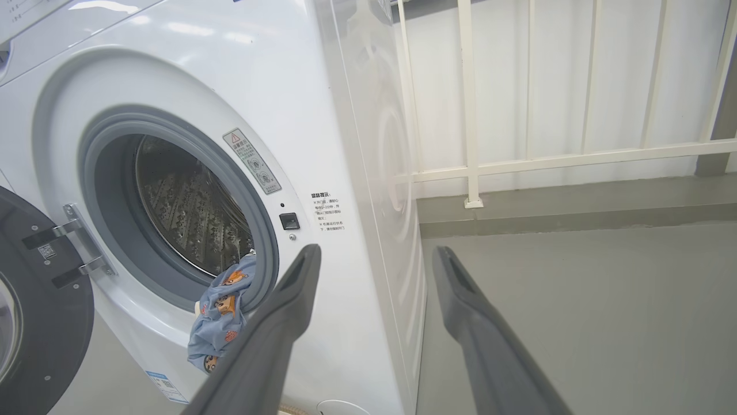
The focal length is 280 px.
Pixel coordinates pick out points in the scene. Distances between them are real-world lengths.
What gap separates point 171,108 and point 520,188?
1.270 meters

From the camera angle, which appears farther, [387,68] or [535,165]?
[535,165]

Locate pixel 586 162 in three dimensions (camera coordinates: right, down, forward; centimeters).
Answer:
(80.8, -27.0, 103.2)

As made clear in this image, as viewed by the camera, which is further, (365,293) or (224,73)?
(365,293)

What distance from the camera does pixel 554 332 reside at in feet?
2.194

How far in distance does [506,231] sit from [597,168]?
44.7 centimetres

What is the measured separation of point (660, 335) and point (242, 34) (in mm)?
917

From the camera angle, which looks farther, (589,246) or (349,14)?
(589,246)

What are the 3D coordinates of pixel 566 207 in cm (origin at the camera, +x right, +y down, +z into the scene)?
(73.2, -10.4, 103.9)

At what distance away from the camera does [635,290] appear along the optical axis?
2.355 feet

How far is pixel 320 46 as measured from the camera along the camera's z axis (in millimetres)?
238

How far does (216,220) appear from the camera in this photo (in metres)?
0.622

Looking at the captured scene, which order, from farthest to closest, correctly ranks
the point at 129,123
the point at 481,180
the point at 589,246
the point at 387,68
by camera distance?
the point at 481,180, the point at 589,246, the point at 387,68, the point at 129,123

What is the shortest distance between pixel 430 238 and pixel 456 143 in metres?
0.402

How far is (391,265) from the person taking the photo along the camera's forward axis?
43.8 centimetres

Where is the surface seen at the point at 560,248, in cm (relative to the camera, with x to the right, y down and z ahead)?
(65.0, 4.6, 95.3)

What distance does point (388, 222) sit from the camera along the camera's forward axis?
43.0 cm

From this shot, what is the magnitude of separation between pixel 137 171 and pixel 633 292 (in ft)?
3.739

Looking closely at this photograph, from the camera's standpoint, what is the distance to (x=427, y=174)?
118.9 centimetres

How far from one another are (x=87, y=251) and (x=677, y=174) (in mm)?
1792

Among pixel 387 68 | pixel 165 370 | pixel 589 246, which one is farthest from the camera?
pixel 589 246

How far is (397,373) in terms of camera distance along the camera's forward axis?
43.0 centimetres

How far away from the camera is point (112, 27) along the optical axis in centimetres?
27.1
